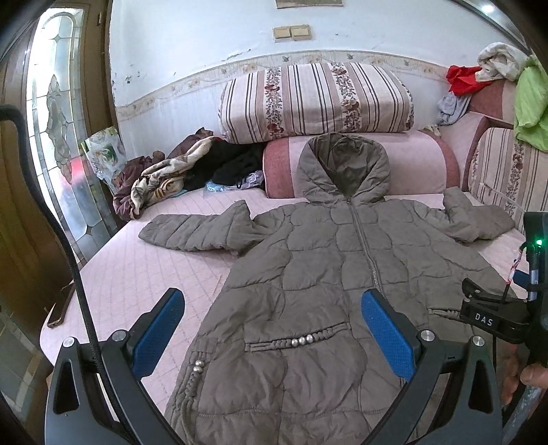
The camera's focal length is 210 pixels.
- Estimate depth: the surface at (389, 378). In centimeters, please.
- 16.1 cm.
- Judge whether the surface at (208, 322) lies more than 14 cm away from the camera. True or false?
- True.
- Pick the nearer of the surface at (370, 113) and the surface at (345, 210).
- The surface at (345, 210).
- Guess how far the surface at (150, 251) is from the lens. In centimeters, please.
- 50.8 cm.
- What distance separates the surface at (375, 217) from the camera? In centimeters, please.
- 47.8 cm.
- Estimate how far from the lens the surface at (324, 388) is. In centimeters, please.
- 17.4 cm.
